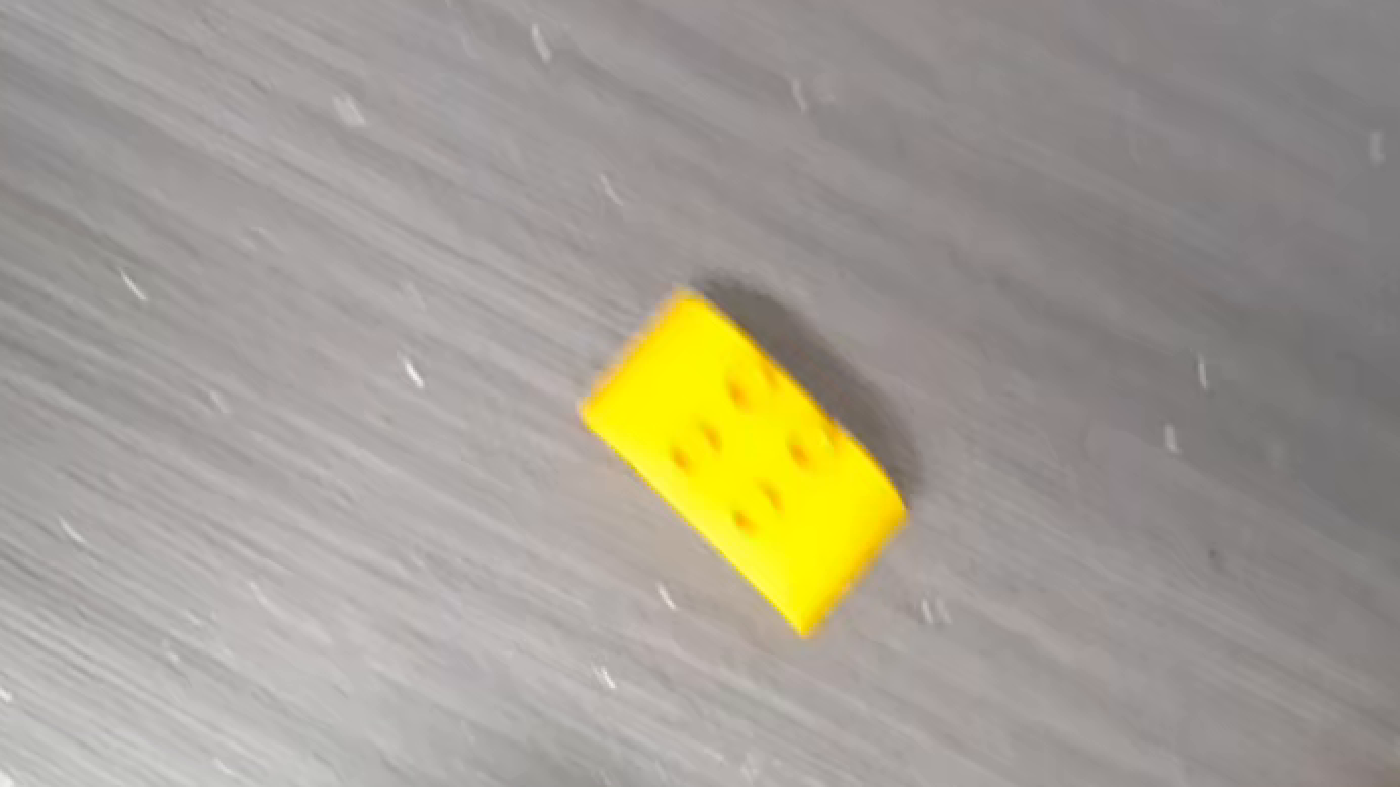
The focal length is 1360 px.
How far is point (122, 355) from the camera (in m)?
0.28
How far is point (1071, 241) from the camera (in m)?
0.28
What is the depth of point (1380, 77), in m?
0.28
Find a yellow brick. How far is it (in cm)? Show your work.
Pixel: (701, 413)
Edge pixels: (635, 347), (862, 572)
Span in the image = sqrt((862 - 635)^2 + (572 - 347)^2) = 320 px
Actual span ≈ 6.0 cm
Depth = focal length * actual span / span in the image = 1360 * 6.0 / 320 = 25.5 cm
